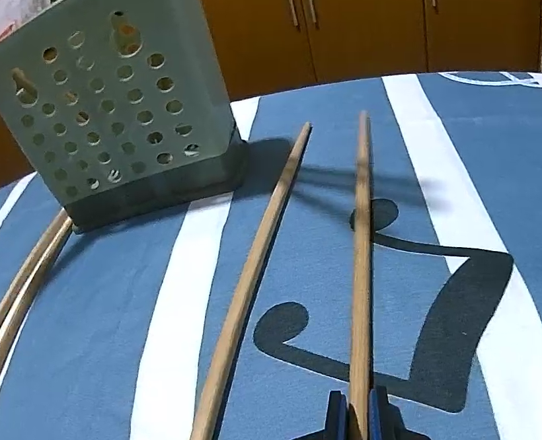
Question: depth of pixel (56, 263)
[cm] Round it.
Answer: I'd estimate 25 cm.

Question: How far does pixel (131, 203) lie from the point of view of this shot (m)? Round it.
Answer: Close to 0.26 m.

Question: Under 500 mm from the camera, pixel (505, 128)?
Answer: Yes.

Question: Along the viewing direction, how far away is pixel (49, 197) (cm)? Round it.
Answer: That's 34 cm.

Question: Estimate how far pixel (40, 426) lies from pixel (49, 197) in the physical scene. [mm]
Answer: Just about 241 mm.

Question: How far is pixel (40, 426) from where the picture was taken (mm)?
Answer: 153 mm or so.

